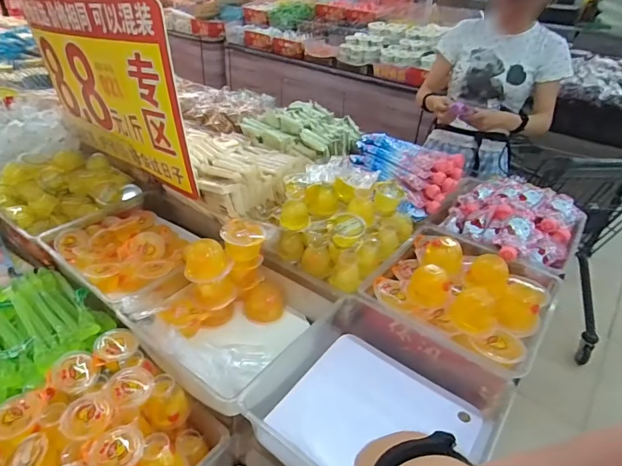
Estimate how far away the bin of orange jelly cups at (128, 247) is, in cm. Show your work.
Edges: (53, 246), (188, 242)
Actual size ≈ 29.8 cm
Size in the image = √((188 - 53)² + (246 - 242)²) = 135 px
Focal length ≈ 420 px
Distance = focal length × actual size / size in the image = 420 × 29.8 / 135 = 92.7 cm
